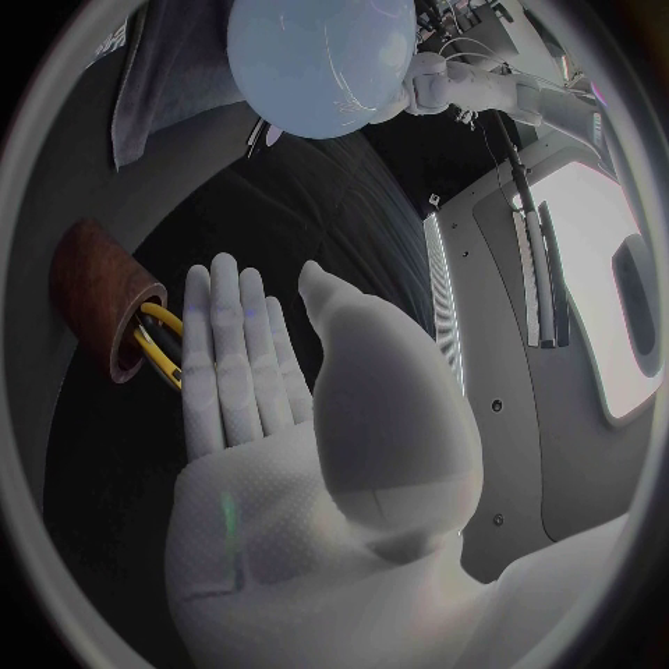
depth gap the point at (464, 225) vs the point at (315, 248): 0.91 meters
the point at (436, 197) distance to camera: 2.12 meters
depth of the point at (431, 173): 1.98 meters
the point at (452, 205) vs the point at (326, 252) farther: the point at (452, 205)
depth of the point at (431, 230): 2.24 meters
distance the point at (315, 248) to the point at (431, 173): 2.33 meters
